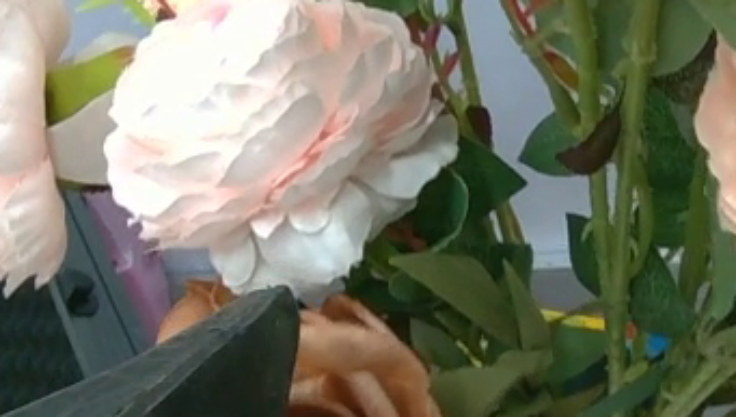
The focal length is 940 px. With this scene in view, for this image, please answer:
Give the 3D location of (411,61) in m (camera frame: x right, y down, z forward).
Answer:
(0.010, -0.032, 0.207)

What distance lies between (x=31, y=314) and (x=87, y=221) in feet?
0.19

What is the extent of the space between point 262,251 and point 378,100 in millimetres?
42

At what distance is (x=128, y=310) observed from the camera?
501mm

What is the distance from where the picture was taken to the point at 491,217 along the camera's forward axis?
0.779ft

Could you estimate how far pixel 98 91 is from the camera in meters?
0.23

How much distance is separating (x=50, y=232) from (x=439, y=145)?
0.09 m

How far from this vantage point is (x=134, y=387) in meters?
0.11

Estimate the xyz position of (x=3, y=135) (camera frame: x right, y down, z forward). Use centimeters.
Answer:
(-7.6, -1.6, 21.6)

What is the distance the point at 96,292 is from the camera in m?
0.49

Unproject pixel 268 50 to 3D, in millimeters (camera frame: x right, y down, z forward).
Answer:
(-19, -31, 193)

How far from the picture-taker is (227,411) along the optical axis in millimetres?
127

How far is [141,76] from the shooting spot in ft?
0.68

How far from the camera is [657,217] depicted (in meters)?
0.21

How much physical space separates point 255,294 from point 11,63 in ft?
0.33

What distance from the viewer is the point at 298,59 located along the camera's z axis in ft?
0.64
